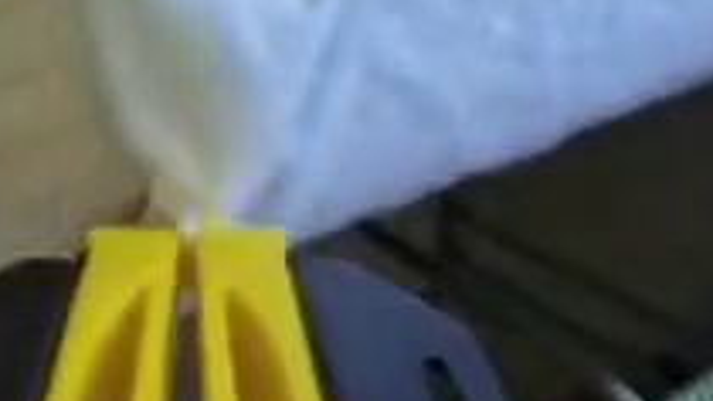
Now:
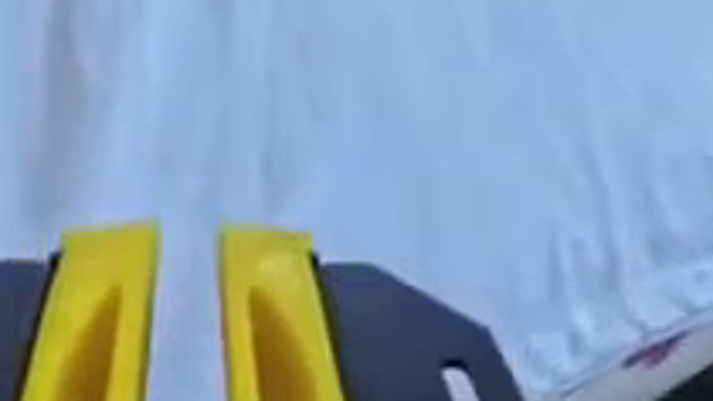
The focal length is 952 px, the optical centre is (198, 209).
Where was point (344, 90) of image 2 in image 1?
out of view
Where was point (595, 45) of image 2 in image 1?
out of view
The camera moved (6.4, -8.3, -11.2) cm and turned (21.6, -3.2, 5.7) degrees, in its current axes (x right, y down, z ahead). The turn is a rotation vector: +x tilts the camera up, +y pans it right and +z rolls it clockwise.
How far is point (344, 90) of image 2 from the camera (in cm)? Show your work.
In image 1: out of view, so can't triangulate
Estimated depth ≈ 32.9 cm
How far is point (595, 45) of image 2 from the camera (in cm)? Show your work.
In image 1: out of view, so can't triangulate
Estimated depth ≈ 37.2 cm
